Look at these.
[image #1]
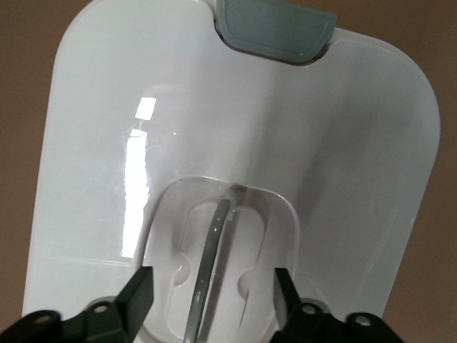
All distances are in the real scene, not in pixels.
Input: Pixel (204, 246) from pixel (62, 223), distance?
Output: 3.9 inches
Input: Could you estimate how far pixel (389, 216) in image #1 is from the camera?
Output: 8.0 inches
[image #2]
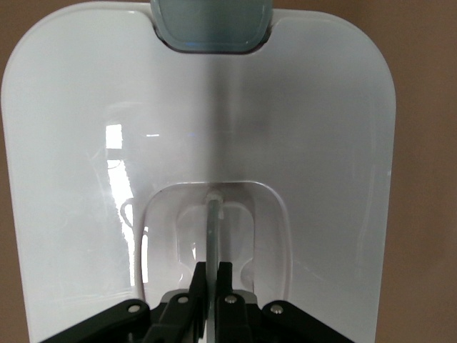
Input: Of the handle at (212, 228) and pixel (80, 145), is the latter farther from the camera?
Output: yes
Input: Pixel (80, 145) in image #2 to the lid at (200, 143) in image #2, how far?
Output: 3.4 inches
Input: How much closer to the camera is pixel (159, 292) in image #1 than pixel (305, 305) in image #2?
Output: 1.6 inches
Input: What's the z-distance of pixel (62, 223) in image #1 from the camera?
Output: 7.4 inches
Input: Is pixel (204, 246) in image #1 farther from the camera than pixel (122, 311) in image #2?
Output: yes
